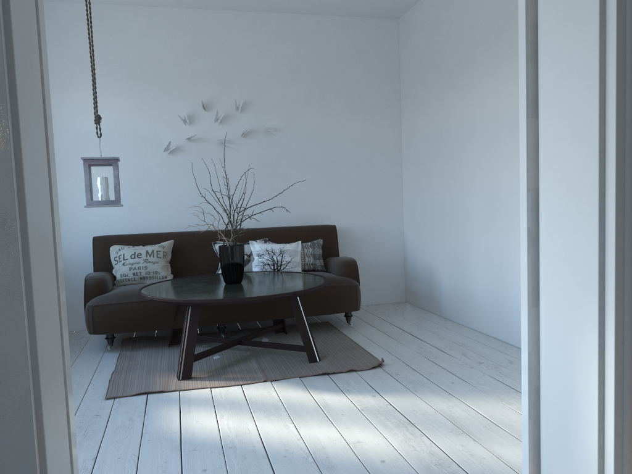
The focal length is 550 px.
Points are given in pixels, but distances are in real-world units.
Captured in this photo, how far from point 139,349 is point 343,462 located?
235 centimetres

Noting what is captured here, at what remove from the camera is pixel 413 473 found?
2.09m

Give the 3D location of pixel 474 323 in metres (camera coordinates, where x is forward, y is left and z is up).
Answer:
(4.30, -1.25, -0.60)

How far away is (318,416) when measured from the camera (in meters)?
2.68

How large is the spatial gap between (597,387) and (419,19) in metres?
4.27

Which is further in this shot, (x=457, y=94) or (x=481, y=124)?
(x=457, y=94)

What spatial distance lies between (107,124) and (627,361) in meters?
4.48

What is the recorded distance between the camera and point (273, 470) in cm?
216

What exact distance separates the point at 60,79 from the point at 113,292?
77.8 inches

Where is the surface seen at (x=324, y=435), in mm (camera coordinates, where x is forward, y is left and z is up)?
(2454, -37, -845)

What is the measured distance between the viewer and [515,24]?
142 inches

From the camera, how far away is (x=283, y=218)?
5.21 m

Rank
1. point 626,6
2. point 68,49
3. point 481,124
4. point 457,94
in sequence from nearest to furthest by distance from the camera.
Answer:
point 626,6
point 481,124
point 457,94
point 68,49

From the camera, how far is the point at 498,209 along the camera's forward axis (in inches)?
153

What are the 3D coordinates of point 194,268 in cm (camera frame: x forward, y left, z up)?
(474, 105, -18)

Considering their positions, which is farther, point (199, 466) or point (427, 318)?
point (427, 318)

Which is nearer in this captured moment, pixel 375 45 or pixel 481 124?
pixel 481 124

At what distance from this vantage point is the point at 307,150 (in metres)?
5.22

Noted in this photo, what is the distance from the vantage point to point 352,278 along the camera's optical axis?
4568 millimetres

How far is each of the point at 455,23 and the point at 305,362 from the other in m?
2.88

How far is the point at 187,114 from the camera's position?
4922 millimetres

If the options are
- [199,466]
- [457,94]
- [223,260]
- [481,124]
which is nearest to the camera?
[199,466]

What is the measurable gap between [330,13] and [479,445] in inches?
166
